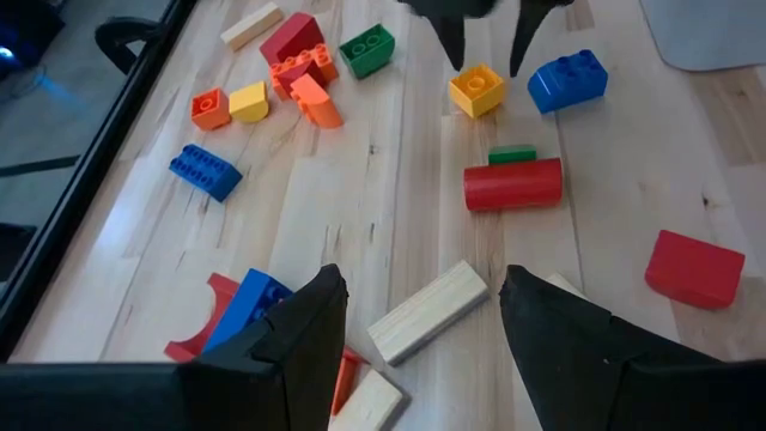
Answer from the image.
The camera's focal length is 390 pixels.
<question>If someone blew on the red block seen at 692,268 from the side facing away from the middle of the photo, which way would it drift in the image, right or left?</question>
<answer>Left</answer>
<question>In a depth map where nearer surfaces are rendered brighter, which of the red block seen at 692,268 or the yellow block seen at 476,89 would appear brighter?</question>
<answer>The red block</answer>
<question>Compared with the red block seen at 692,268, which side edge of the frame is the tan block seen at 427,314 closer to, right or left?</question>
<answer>Left</answer>
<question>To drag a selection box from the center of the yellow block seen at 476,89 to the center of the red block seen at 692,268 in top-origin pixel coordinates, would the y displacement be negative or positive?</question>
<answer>Positive</answer>
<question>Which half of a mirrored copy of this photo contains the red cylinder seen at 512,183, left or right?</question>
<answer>Left</answer>
